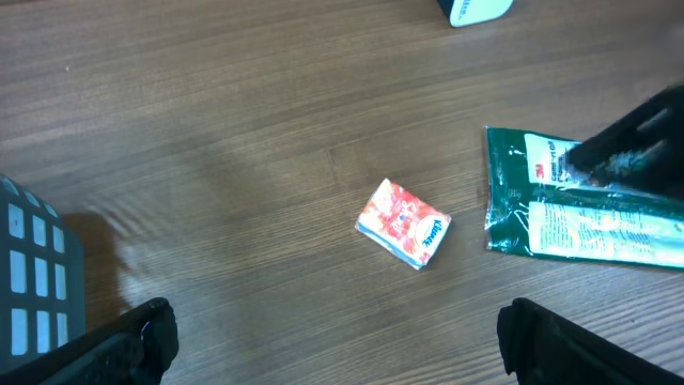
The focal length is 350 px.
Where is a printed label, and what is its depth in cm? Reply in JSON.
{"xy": [573, 231], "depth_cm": 34.4}
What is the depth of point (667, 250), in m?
0.340
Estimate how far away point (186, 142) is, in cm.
35.8
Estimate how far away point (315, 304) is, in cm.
31.1
